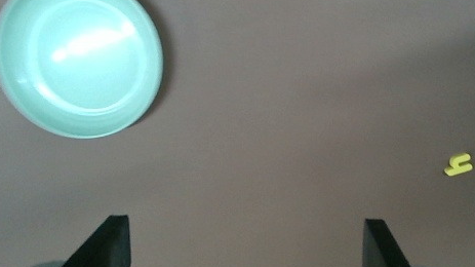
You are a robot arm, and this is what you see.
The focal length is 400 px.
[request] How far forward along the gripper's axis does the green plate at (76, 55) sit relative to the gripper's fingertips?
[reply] 13.3 in
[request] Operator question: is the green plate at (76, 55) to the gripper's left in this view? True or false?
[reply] True
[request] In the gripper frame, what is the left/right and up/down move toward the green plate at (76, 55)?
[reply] Left 9.2 in, up 2.8 in
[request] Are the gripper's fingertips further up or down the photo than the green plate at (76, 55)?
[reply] Down
